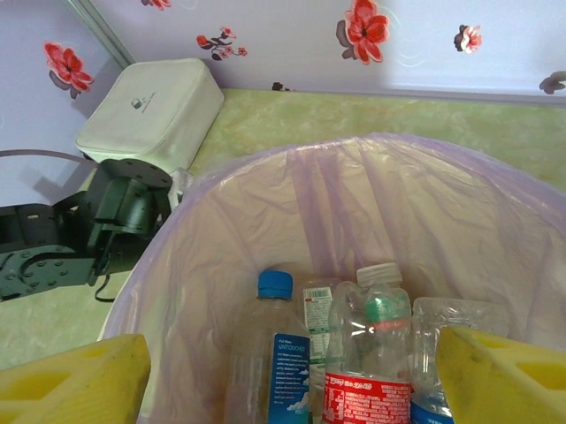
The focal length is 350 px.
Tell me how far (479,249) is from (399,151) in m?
0.09

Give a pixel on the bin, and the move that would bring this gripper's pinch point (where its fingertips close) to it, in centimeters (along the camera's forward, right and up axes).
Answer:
[495, 199], offset (9.2, 11.2, 4.4)

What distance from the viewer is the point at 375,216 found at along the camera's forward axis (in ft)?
0.88

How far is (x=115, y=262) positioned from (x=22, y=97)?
23.43 inches

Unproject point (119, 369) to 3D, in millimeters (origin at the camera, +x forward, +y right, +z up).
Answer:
(80, -39, -37)

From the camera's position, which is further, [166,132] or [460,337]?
[166,132]

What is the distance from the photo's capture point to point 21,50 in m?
0.68

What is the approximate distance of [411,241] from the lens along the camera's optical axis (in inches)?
10.94

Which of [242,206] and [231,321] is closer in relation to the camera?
[242,206]

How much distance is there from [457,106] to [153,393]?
0.59m

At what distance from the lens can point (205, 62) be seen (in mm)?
764

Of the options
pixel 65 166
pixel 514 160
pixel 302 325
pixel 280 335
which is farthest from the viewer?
pixel 65 166

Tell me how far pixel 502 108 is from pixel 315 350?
1.618ft

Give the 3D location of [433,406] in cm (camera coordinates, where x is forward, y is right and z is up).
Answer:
(22.4, 9.8, -12.8)

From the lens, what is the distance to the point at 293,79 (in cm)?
70.9

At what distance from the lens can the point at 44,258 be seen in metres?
0.28

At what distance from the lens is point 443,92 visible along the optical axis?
593 millimetres

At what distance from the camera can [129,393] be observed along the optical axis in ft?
0.28
